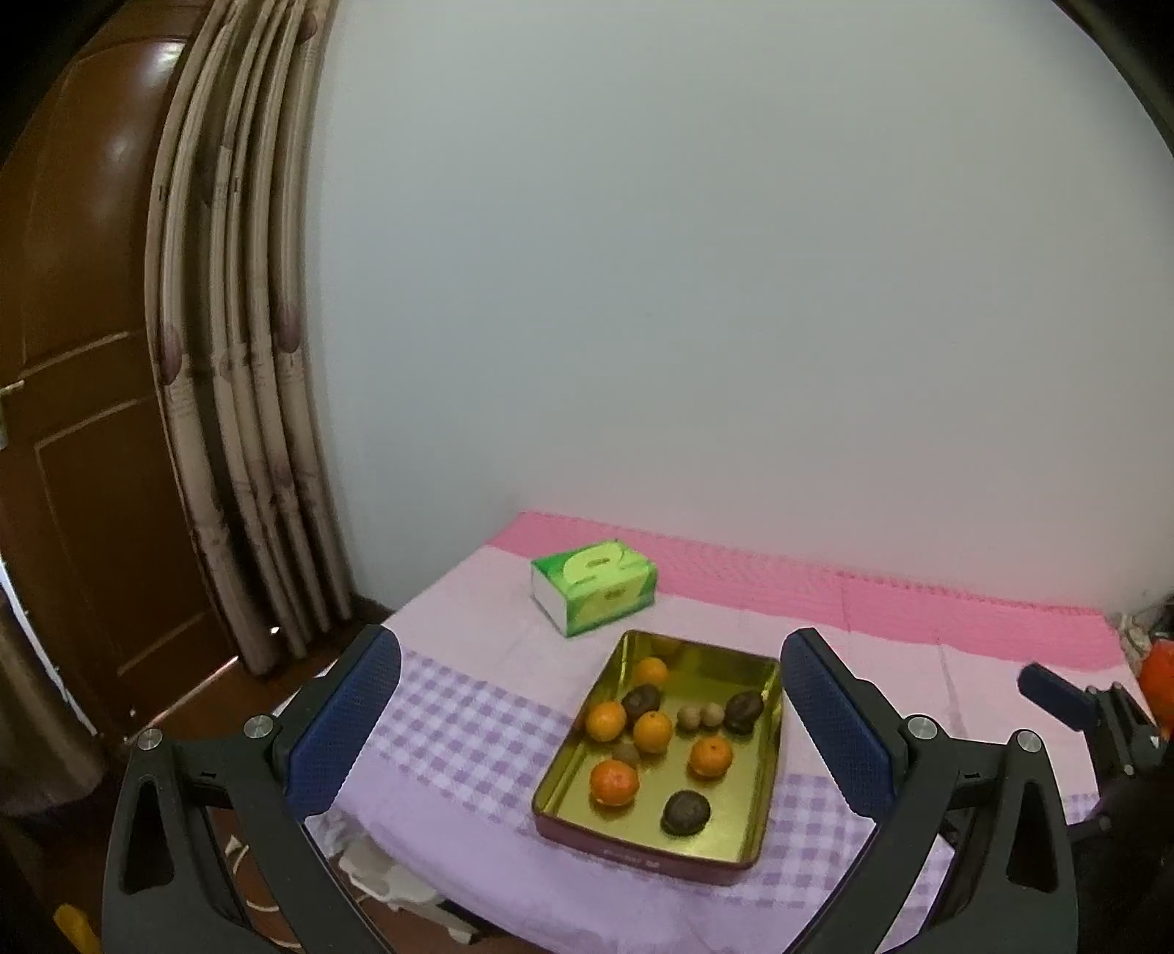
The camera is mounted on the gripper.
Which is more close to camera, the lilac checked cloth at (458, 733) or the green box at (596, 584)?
The lilac checked cloth
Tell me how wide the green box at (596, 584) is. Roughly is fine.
10 cm
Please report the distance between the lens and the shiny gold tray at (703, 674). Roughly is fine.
46 cm
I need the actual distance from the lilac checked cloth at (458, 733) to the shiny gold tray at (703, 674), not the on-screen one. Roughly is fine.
26 cm
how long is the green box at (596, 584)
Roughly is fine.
15 cm
